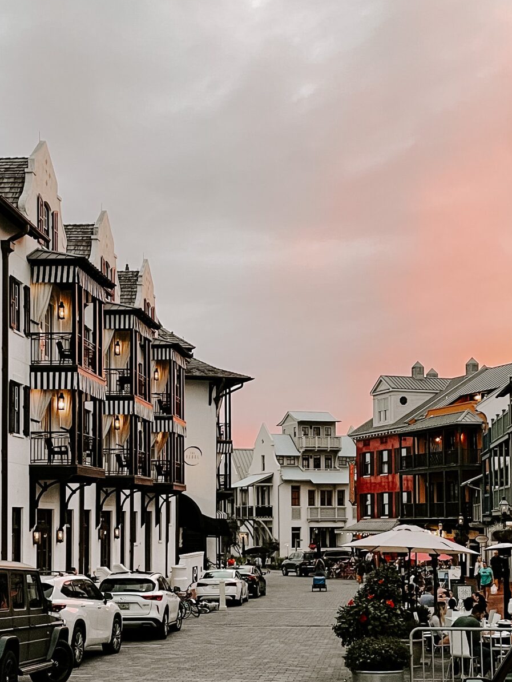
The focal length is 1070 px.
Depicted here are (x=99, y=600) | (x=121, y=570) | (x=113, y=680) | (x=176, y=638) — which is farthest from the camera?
(x=121, y=570)

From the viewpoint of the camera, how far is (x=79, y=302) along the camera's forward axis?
111 ft

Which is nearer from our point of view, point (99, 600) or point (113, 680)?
point (113, 680)

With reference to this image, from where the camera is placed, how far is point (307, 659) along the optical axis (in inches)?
819

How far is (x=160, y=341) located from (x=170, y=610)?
26516 mm

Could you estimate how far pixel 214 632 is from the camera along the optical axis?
2868 cm

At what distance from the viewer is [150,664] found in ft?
65.9

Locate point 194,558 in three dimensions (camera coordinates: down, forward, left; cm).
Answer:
(1134, 5510, 323)

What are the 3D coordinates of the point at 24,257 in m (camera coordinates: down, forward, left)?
(-2.40, 32.51, 6.85)

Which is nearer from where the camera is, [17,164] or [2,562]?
[2,562]

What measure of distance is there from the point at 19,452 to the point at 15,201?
775 centimetres

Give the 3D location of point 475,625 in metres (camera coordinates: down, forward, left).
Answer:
(4.77, 17.52, -3.69)

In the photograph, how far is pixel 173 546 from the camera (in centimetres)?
5688

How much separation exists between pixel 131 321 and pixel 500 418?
2476cm

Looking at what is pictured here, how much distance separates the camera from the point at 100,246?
43.9 meters

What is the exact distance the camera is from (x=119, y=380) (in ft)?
145

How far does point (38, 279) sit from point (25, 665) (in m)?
19.5

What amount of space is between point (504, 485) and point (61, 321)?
30.5m

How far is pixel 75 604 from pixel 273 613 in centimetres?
1825

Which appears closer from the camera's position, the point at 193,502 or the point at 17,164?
the point at 17,164

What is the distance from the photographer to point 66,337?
34218mm

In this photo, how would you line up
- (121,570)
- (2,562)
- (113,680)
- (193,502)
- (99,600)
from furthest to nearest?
(193,502)
(121,570)
(99,600)
(113,680)
(2,562)

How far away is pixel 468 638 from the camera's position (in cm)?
1643
